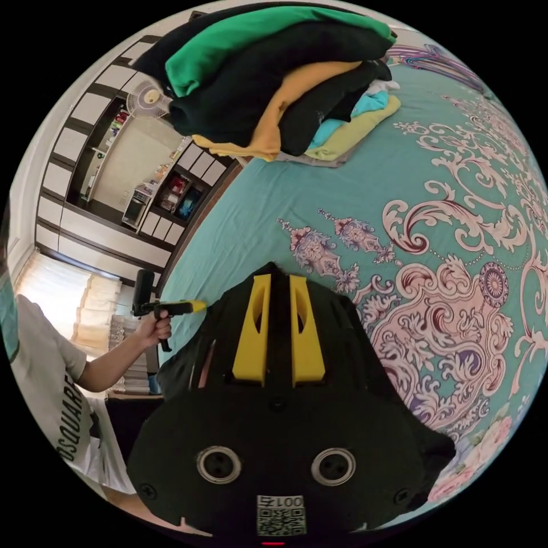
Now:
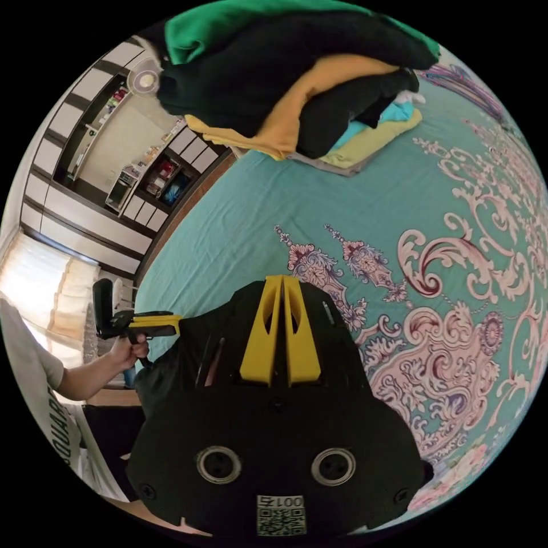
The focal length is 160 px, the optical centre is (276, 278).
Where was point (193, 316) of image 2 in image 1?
[213, 305]
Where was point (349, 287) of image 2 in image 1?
[342, 256]
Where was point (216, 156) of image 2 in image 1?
[224, 168]
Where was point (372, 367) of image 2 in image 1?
[371, 324]
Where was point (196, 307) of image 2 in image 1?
[217, 296]
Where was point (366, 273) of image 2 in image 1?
[356, 242]
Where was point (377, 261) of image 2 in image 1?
[365, 230]
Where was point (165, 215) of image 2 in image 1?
[182, 228]
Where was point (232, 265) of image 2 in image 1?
[244, 256]
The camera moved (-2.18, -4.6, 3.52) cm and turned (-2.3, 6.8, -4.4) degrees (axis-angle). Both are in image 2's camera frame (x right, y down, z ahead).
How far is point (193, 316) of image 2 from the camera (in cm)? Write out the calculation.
Match in image 1: (213, 305)
Lens distortion: too large to triangulate
Depth: about 32.0 cm
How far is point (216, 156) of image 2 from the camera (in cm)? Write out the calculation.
Match in image 1: (224, 168)
Lens distortion: too large to triangulate
Depth: about 192.5 cm
